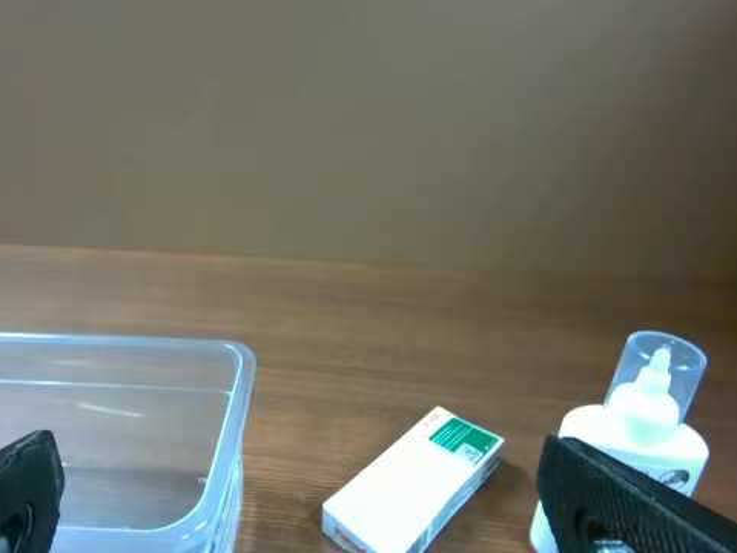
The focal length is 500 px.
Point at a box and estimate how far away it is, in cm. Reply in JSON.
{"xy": [390, 509], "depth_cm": 27.4}
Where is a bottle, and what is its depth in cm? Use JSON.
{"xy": [633, 427], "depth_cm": 22.3}
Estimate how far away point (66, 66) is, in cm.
57.2
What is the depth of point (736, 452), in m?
0.350
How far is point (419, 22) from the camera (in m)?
0.510
